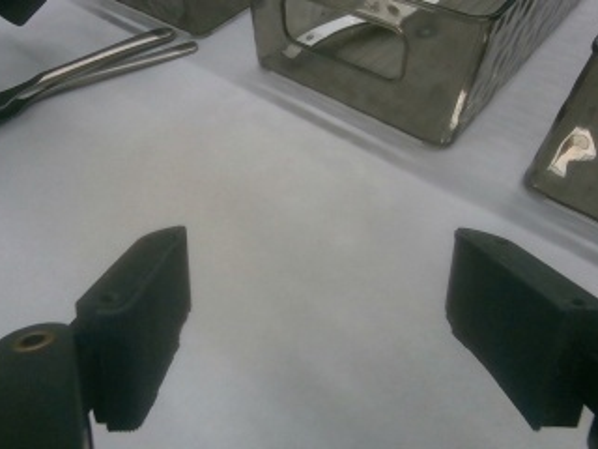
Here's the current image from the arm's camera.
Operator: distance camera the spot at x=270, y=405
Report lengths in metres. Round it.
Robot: ~0.16 metres
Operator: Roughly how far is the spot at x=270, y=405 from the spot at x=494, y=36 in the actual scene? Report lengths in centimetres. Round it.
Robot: ~19 centimetres
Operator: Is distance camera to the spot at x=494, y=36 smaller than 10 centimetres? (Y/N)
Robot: N
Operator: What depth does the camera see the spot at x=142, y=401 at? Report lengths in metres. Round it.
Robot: ~0.07 metres
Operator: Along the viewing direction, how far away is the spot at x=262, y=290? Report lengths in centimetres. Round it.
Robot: ~19 centimetres
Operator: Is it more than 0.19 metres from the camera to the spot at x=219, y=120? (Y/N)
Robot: Y
